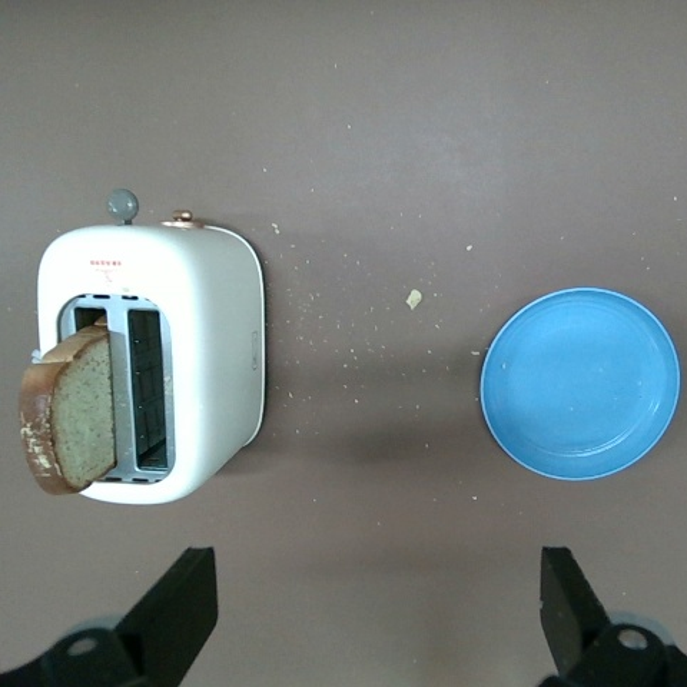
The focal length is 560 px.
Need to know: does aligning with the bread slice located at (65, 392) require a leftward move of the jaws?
yes
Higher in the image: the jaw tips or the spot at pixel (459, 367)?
The spot at pixel (459, 367) is higher in the image.
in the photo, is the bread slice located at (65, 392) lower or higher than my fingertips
In the photo, the bread slice located at (65, 392) appears higher than the fingertips.
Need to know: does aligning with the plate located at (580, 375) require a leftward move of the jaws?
no
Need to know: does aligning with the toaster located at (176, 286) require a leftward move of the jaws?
yes
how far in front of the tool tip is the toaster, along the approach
That'd be 25.6 cm.
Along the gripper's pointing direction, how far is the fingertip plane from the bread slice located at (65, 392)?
Estimated 20.9 cm.
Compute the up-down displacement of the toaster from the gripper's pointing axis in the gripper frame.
Estimate: 8.7 cm up.
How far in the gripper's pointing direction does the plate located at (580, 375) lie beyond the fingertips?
Approx. 40.9 cm.
